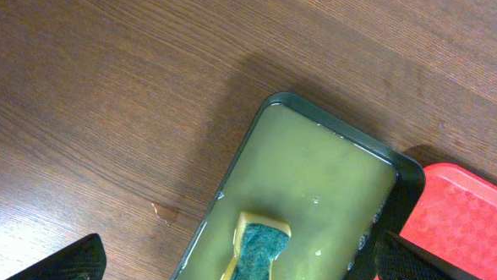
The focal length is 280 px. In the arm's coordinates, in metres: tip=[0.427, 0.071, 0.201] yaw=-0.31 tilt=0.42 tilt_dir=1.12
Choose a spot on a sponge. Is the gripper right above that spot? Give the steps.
Sponge: pixel (262, 234)
Where the gripper would land: (229, 174)
Gap right in the image ≈ 0.033 m
Gap up in the image ≈ -0.062 m
Image right, in the arm's axes = (cos(yaw), sin(yaw)) = (cos(-0.31), sin(-0.31)) = (0.952, -0.305)
Image up, in the arm's axes = (-sin(yaw), cos(yaw)) = (0.305, 0.952)
Move = gap right × image right + gap up × image up = 0.033 × (0.952, -0.305) + (-0.062) × (0.305, 0.952) = (0.013, -0.069) m
New position = tip + move = (0.427, 0.071) + (0.013, -0.069) = (0.440, 0.002) m
Distance to move = √(0.013² + (-0.069)²) = 0.070 m
Lined up (within 0.02 m)? 0.070 ≥ 0.02, so no
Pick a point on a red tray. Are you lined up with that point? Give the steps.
Red tray: pixel (457, 226)
Where the gripper would land: (229, 174)
Gap right in the image ≈ 0.272 m
Gap up in the image ≈ -0.066 m
Image right, in the arm's axes = (cos(yaw), sin(yaw)) = (cos(-0.31), sin(-0.31)) = (0.952, -0.305)
Image up, in the arm's axes = (-sin(yaw), cos(yaw)) = (0.305, 0.952)
Move = gap right × image right + gap up × image up = 0.272 × (0.952, -0.305) + (-0.066) × (0.305, 0.952) = (0.239, -0.146) m
New position = tip + move = (0.427, 0.071) + (0.239, -0.146) = (0.666, -0.075) m
Distance to move = √(0.239² + (-0.146)²) = 0.280 m
Lined up (within 0.02 m)? 0.280 ≥ 0.02, so no
